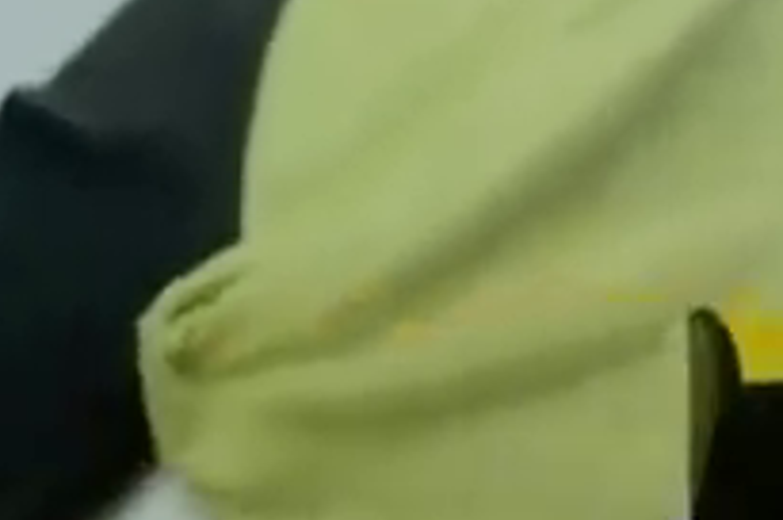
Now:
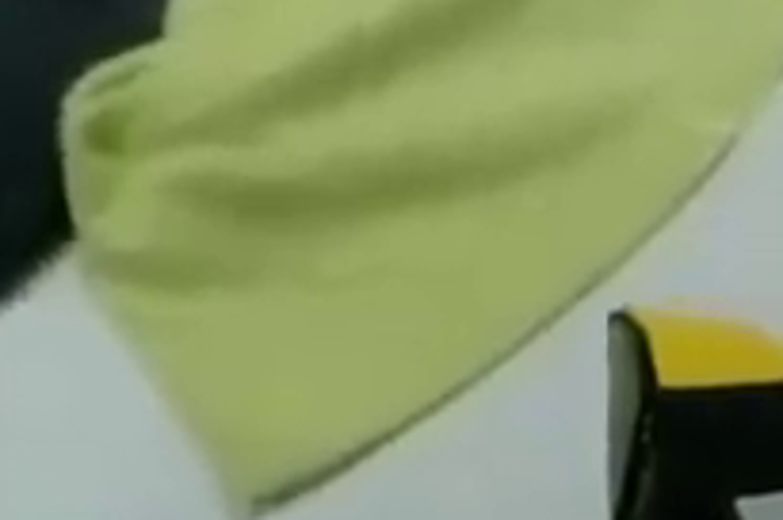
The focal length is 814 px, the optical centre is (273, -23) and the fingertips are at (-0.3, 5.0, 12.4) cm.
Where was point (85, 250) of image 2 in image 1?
[175, 480]
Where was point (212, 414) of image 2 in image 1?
out of view
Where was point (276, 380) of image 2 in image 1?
out of view
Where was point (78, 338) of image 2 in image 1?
out of view
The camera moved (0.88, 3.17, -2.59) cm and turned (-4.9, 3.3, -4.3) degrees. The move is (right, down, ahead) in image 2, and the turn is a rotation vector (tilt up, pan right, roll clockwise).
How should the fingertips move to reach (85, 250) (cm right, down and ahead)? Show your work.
In image 1: (175, 480)
Lens distortion: too large to triangulate
Depth ≈ 20.4 cm
Right of the camera ≈ -5.0 cm
Down from the camera ≈ 7.3 cm
Offset = (right, down, depth) − fingertips = (-5.0, 7.3, 20.4) − (-0.3, 5.0, 12.4) = (-4.7, 2.3, 8.0) cm
Between the fingers? no
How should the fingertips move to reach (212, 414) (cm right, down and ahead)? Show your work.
In image 1: out of view, so can't triangulate
Depth ≈ 17.2 cm
Right of the camera ≈ -1.5 cm
Down from the camera ≈ 10.3 cm
Offset = (right, down, depth) − fingertips = (-1.5, 10.3, 17.2) − (-0.3, 5.0, 12.4) = (-1.2, 5.3, 4.8) cm
Between the fingers? no
